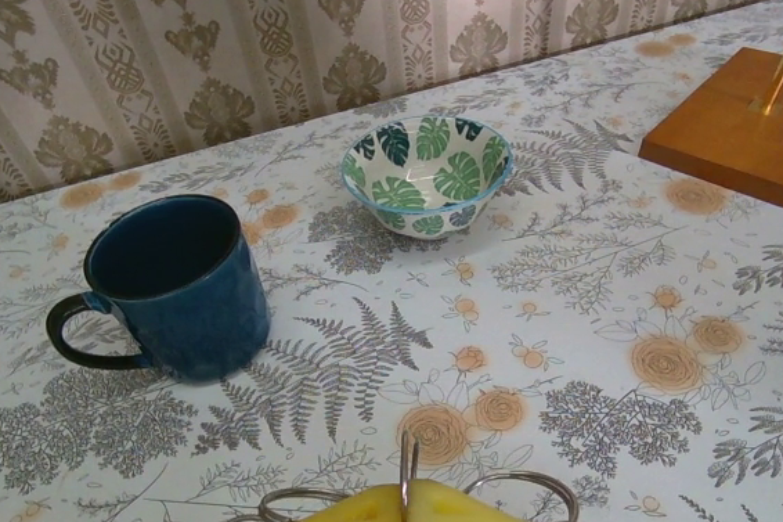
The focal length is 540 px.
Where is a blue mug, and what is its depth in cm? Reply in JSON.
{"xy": [172, 270], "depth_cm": 34.7}
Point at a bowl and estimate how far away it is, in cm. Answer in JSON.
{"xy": [426, 173], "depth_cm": 44.3}
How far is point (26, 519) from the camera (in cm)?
29.3
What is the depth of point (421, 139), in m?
0.435
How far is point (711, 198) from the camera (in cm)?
41.8
